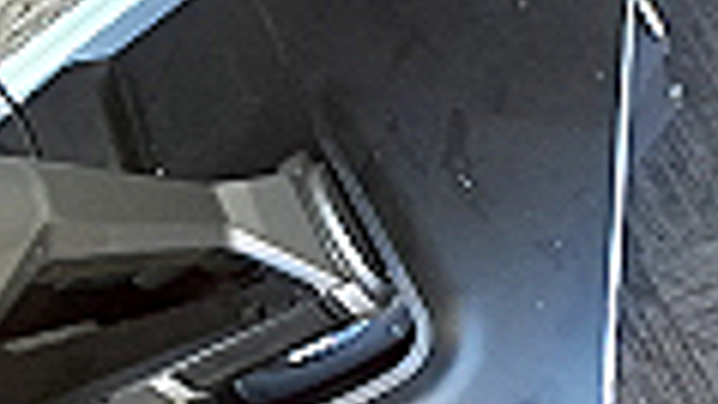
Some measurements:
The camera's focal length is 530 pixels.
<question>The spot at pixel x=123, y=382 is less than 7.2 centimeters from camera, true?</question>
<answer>No</answer>
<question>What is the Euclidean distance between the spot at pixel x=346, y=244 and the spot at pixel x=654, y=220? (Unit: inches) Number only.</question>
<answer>18.8</answer>
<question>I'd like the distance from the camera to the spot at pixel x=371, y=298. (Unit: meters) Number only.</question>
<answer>0.359</answer>
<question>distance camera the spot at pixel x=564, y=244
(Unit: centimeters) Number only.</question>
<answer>38.1</answer>
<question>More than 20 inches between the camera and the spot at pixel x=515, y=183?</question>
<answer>No</answer>
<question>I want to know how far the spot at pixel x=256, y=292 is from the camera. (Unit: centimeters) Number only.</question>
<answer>26.7</answer>
